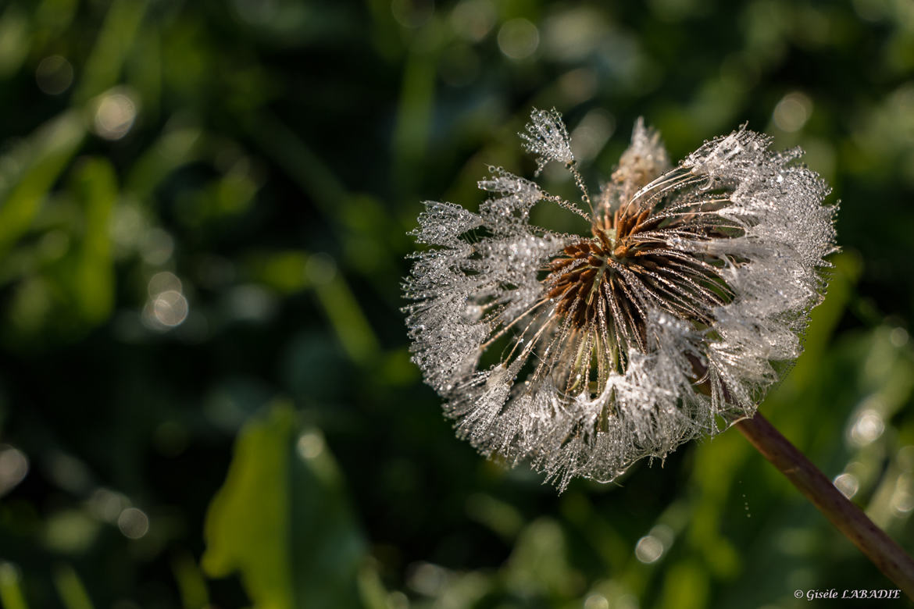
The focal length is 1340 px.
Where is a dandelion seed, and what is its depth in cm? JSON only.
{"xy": [619, 300], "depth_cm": 12.6}
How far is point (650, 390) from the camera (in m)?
0.117
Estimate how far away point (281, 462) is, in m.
0.174
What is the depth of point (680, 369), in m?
0.116
